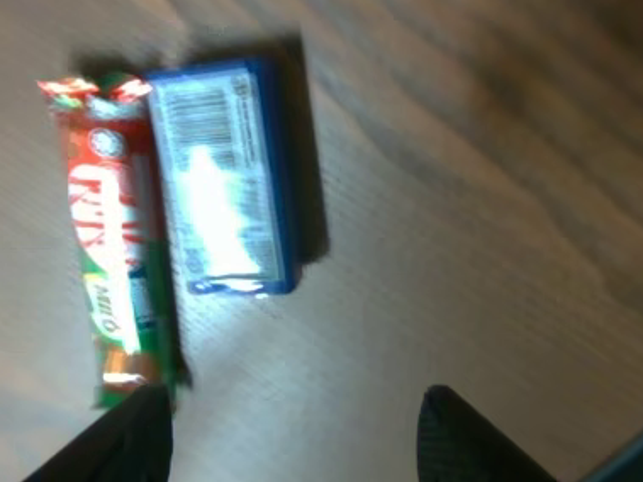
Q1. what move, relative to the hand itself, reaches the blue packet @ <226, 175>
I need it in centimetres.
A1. Left by 1.9 centimetres, then up by 0.7 centimetres, then forward by 9.2 centimetres

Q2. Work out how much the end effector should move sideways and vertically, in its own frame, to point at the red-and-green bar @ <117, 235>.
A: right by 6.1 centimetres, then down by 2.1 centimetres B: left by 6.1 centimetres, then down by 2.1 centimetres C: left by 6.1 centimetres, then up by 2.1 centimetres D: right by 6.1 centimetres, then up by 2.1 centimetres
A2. B

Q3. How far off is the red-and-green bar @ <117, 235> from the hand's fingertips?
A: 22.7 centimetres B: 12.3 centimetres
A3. B

